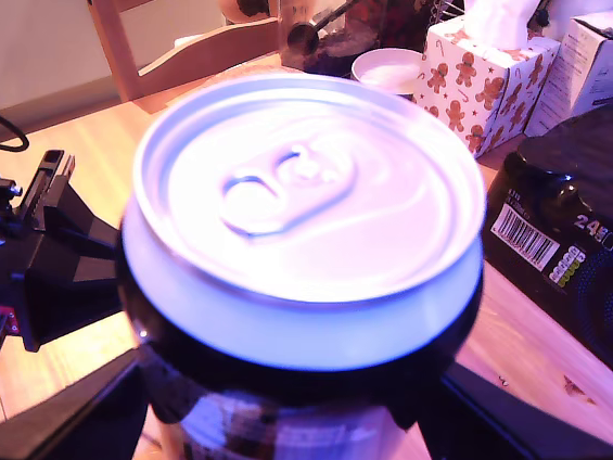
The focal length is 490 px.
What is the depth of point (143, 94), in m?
0.74
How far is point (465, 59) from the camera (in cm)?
54.5
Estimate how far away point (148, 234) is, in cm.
8.0
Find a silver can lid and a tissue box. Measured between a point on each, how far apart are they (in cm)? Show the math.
Silver can lid: at (301, 189), depth ~ 8.7 cm
Tissue box: at (479, 87), depth ~ 54.7 cm
Offset across the image ~ 28.1 cm
Depth offset = 54.7 - 8.7 = 46.0 cm
Total distance = sqrt(offset across the image**2 + depth offset**2) = sqrt(28.1**2 + 46.0**2) = 53.9 cm
